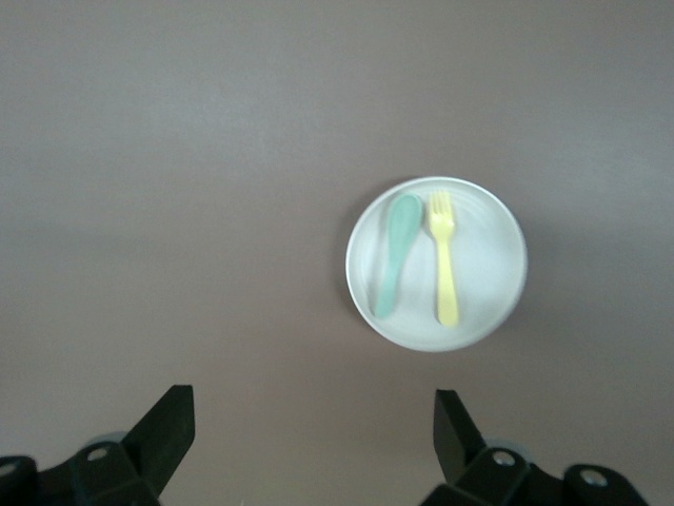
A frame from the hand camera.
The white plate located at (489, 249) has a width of 20.5 centimeters.
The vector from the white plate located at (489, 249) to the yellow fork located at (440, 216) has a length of 7.2 centimeters.
